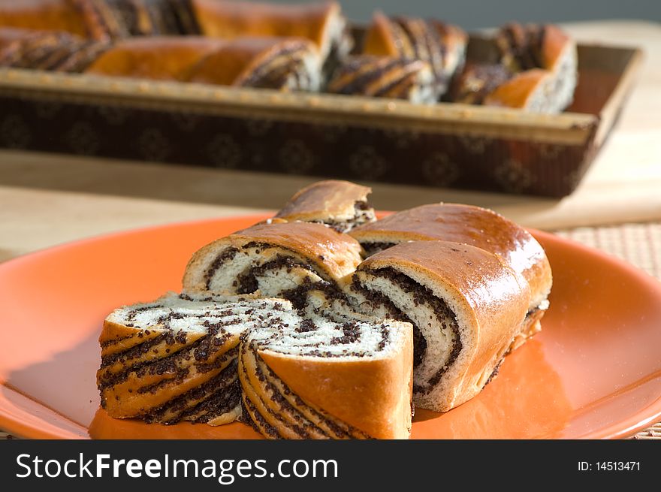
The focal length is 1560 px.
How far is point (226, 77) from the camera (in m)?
0.787
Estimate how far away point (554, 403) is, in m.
0.492
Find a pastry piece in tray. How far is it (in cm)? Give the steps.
Pixel: (216, 61)
Opposite edges: (92, 63), (318, 65)
Span in the image = √((318 - 92)² + (65 - 63)²) = 226 px
Real span ≈ 11.5 cm
Depth = focal length × real span / span in the image = 1560 × 11.5 / 226 = 79.4 cm
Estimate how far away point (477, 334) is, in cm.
47.9
